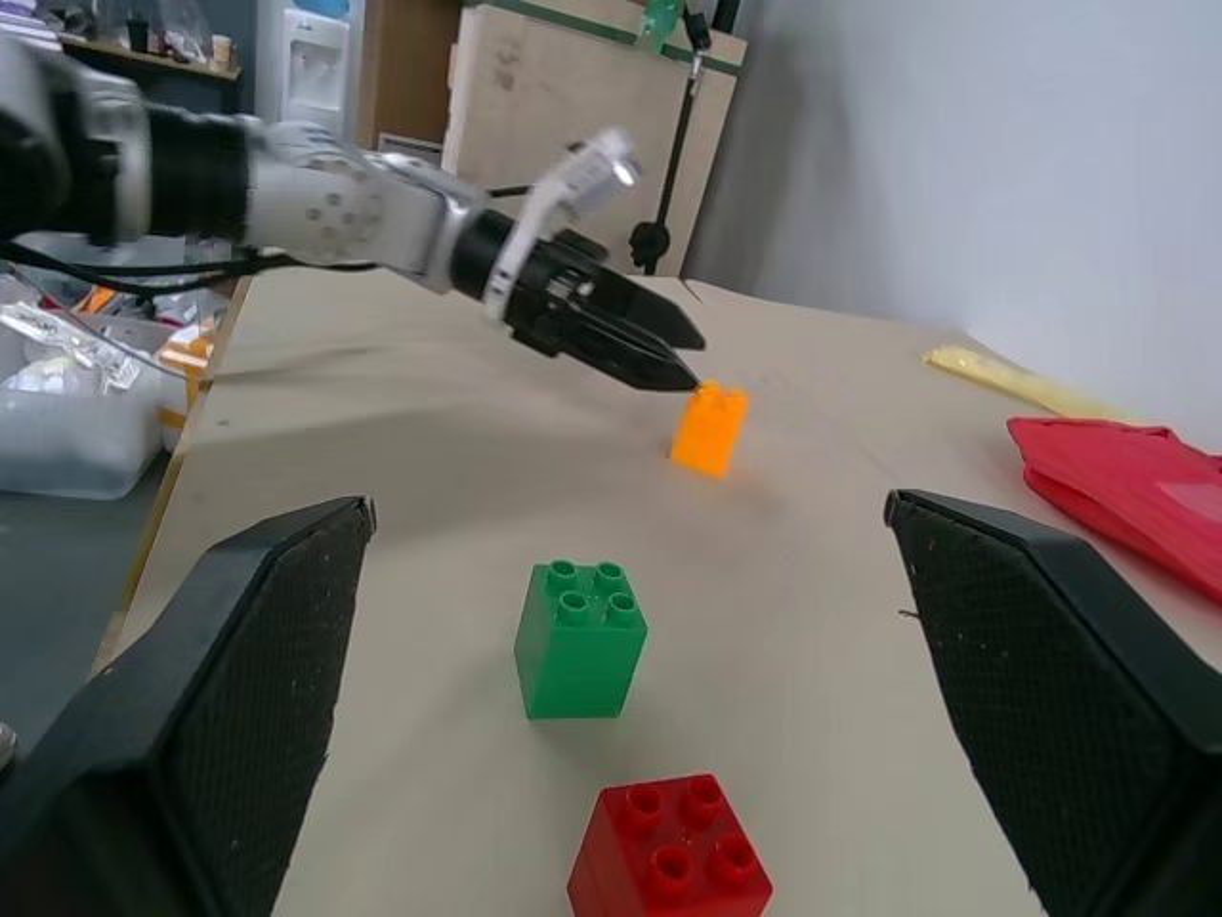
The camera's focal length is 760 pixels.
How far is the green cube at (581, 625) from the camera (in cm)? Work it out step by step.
Real size ≈ 4.8 cm
Endpoints: (581, 566), (581, 717)
Size in the image = 717 - 566 = 151 px
Depth = focal length * real size / size in the image = 760 * 4.8 / 151 = 24.2 cm
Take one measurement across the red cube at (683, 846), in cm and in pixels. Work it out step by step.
Real size ≈ 4.0 cm
Endpoints: (583, 846), (751, 846)
Size in the image = 751 - 583 = 168 px
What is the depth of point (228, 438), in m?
0.333
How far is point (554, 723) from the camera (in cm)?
23.7
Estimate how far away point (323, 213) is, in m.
0.350
